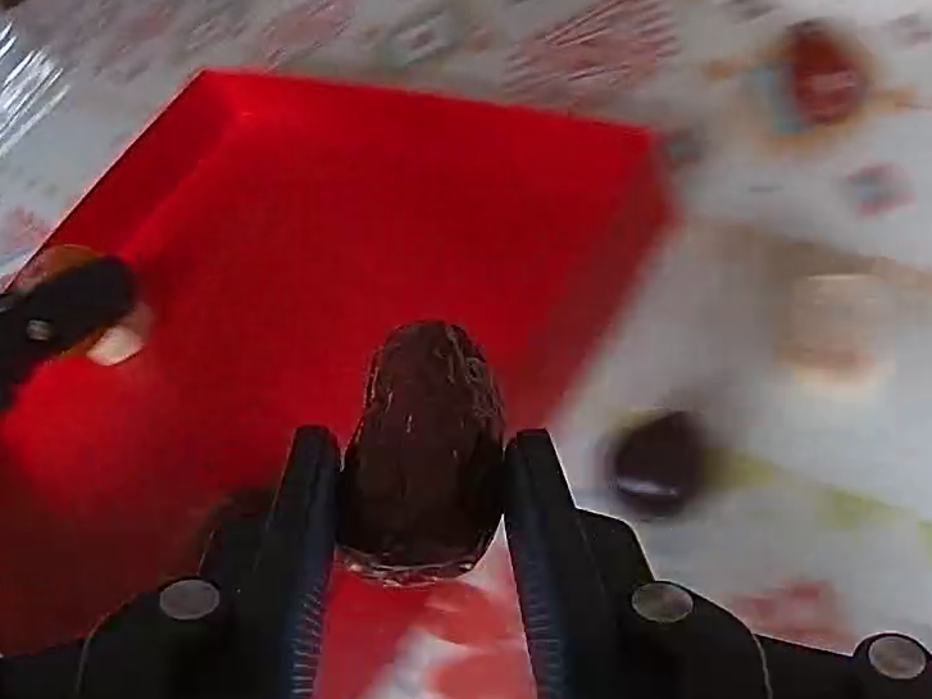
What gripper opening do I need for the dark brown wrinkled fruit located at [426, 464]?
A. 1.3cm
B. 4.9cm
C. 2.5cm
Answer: C
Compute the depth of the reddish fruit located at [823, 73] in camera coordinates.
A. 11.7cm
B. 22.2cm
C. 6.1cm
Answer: B
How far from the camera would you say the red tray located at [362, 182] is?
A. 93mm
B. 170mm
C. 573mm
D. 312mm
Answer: D
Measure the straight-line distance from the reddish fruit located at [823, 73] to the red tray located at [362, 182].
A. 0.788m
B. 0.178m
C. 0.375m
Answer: B
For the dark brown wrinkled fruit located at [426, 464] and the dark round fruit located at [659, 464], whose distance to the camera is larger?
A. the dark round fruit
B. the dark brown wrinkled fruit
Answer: A
